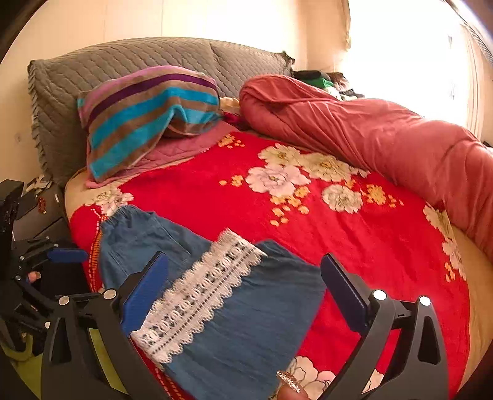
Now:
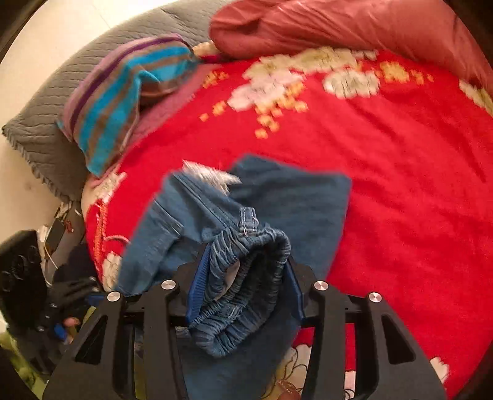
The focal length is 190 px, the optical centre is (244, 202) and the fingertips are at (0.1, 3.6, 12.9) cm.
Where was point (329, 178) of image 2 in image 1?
[319, 268]
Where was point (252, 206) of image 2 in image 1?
[272, 275]
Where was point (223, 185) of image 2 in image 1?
[258, 256]
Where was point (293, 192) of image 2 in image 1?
[298, 272]
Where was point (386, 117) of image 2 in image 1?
[359, 232]
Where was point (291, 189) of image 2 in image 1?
[296, 270]
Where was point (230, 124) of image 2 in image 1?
[247, 202]
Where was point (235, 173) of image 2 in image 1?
[261, 248]
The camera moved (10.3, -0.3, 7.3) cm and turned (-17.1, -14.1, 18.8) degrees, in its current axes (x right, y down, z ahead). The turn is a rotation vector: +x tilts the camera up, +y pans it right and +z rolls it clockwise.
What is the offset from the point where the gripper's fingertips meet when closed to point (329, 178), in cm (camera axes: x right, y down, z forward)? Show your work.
Same point in image 1: (319, 268)
Lens distortion: too large to triangulate
Estimated depth ≈ 13.6 cm
Right of the camera ≈ 6.6 cm
Down from the camera ≈ -1.9 cm
Offset = (right, down, depth) − fingertips = (6.6, -1.9, 13.6) − (0.1, 3.6, 12.9) = (6.5, -5.5, 0.7) cm
Would closing now pinch that exact spot? no
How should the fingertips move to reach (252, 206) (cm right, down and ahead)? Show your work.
Same point in image 1: (272, 275)
Lens distortion: small
Corrected for the turn = (272, 275) rotated by (17.1, 14.1, -18.8) degrees = (333, 198)
Shift in x = 333 − 252 = 81 px
Pixels from centre = 333 − 244 = 89 px
Depth = (focal length × move right − pixels from centre × move ahead) / shift = (190 × 10.3 − 89 × 7.3) / 81 = (1957 − 649.7) / 81 = 1307.3 / 81 = 16.1 cm
Right of the camera = (x − centre x) × depth / focal length = (252 − 244) × 16.1 / 190 = 0.7 cm
Down from the camera = (y − centre y) × depth / focal length = (206 − 202) × 16.1 / 190 = 0.3 cm
Offset = (right, down, depth) − fingertips = (0.7, 0.3, 16.1) − (0.1, 3.6, 12.9) = (0.6, -3.3, 3.2) cm
Would closing now pinch that exact spot? no
